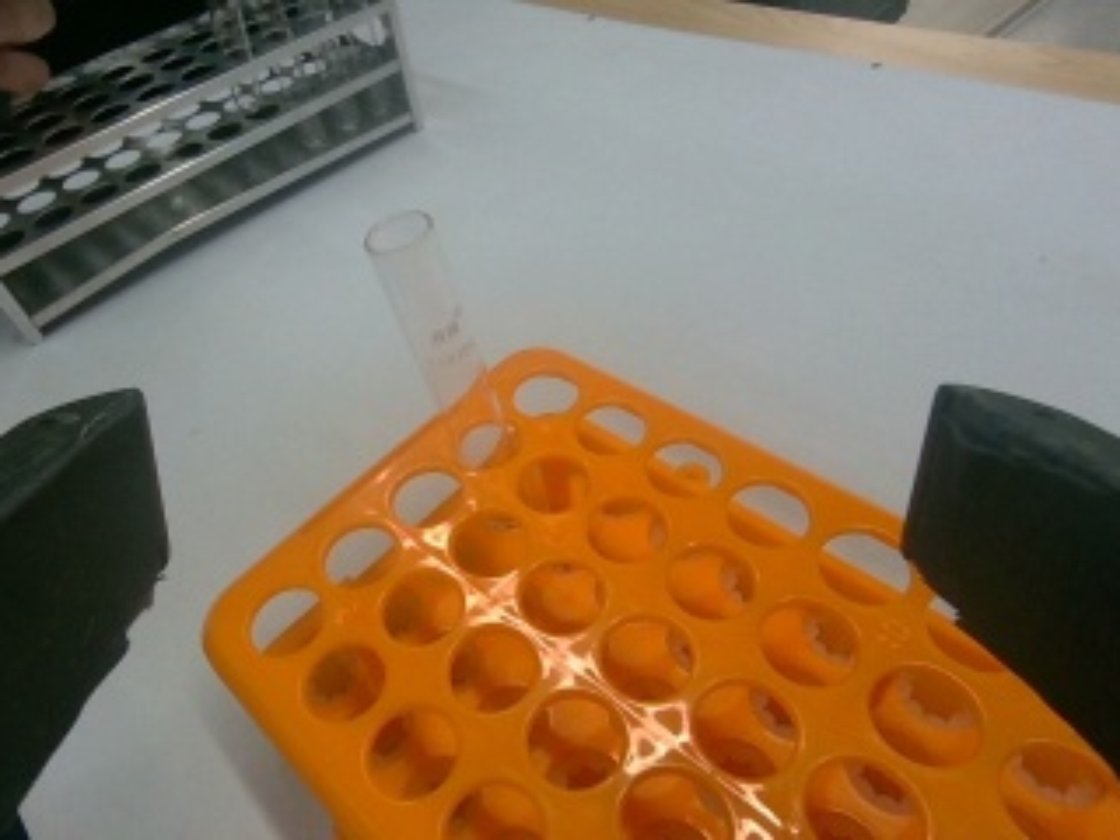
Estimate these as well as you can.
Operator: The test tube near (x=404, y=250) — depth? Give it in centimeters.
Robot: Roughly 15 centimeters
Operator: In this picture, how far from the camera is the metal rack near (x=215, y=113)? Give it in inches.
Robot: Roughly 15 inches
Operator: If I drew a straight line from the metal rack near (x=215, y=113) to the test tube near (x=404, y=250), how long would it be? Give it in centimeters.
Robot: Roughly 29 centimeters
